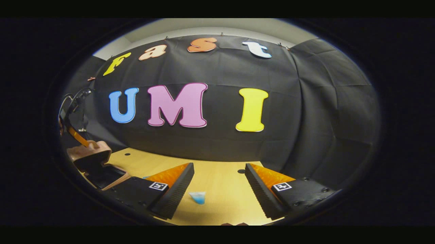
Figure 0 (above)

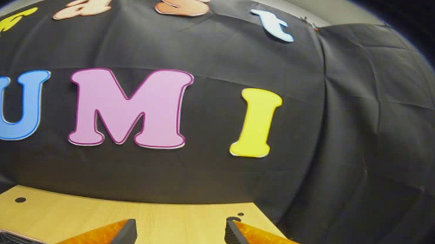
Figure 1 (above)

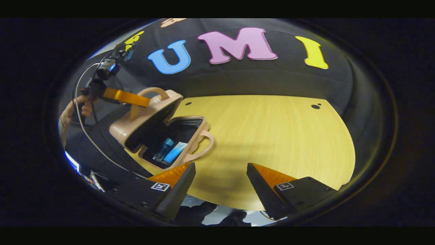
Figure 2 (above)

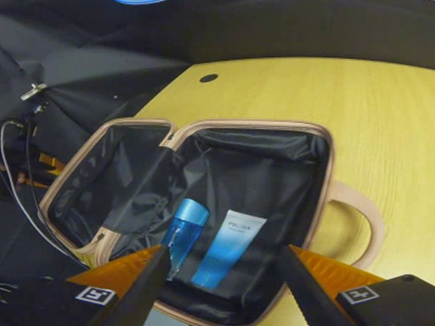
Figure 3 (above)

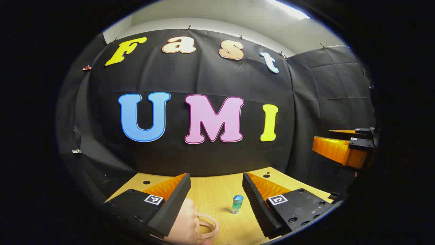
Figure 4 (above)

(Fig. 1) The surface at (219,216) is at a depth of 577mm.
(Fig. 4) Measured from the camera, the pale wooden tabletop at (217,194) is 484mm away.
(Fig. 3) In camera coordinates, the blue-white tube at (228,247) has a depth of 248mm.
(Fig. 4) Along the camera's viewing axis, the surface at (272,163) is 790mm out.
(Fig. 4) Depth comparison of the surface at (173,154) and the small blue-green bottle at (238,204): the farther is the surface at (173,154).
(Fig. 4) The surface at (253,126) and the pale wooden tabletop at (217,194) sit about 528mm from each other.
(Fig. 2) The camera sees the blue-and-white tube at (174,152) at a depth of 375mm.
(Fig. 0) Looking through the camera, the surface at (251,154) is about 623mm away.
